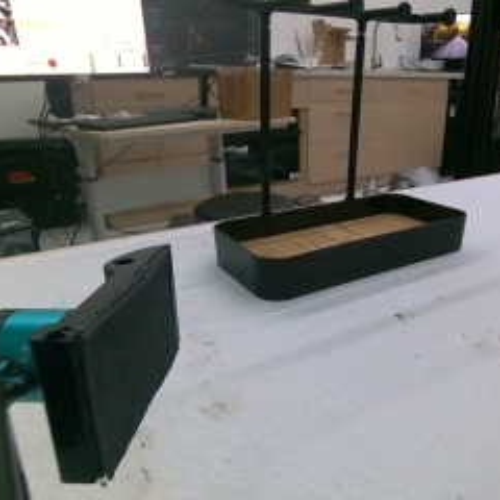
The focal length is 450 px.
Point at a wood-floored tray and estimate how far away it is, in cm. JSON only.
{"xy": [307, 257], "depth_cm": 29.8}
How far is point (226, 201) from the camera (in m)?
1.447
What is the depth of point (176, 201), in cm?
205.1
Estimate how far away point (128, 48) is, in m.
1.629
